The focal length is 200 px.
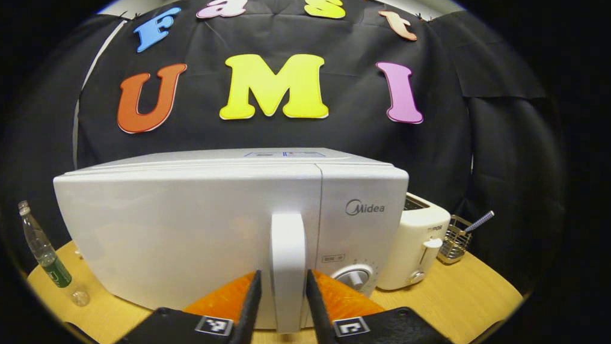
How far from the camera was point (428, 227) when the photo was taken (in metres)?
0.201

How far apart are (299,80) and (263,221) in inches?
23.15

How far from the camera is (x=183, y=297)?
0.118m

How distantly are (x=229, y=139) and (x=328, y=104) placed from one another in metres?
0.335

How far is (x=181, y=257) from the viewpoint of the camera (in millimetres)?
111

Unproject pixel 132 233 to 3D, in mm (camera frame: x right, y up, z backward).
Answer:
(-141, -53, -101)

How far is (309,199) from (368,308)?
0.081 meters

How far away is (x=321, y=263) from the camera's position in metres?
0.125

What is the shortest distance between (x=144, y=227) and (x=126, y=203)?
2.6 cm

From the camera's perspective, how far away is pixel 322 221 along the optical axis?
0.120 metres

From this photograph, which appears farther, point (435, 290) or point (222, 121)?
point (222, 121)

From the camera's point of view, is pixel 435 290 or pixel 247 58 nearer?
pixel 435 290

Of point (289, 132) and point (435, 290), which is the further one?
point (289, 132)

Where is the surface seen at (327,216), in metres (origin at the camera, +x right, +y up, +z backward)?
(0.014, -0.032, -0.119)

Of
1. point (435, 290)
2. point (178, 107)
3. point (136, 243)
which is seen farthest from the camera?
point (178, 107)

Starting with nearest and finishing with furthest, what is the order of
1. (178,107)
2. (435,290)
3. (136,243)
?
(136,243) → (435,290) → (178,107)

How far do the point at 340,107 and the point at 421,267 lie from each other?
0.545m

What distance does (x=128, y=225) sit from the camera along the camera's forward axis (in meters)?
0.100

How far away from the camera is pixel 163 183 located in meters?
0.103

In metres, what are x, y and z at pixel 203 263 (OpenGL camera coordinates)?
(-0.077, -0.078, -0.115)

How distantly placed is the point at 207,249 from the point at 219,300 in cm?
4.6

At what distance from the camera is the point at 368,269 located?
12.9 cm

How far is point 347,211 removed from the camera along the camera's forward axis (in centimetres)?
12.0
